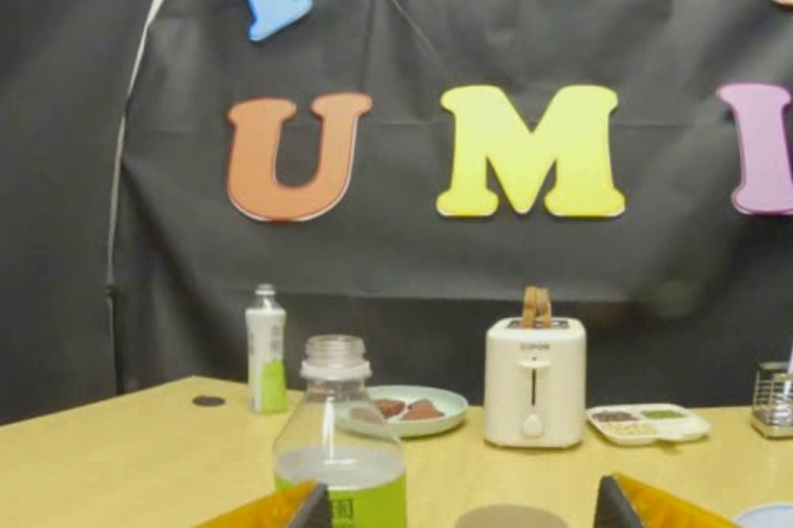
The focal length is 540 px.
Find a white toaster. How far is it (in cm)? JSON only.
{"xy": [535, 381], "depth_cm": 62.1}
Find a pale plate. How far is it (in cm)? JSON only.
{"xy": [449, 416], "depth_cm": 70.3}
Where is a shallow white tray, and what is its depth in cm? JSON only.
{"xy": [648, 424], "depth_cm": 66.9}
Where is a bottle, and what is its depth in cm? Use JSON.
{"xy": [346, 504], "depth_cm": 19.3}
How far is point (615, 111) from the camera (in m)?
0.94
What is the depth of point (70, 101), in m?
0.83
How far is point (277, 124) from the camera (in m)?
1.01
